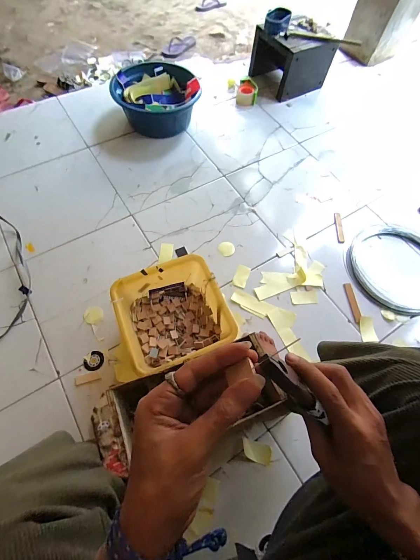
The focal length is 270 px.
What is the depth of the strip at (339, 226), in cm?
101.7
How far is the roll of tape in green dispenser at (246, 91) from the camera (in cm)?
126.3
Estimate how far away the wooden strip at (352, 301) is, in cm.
88.8
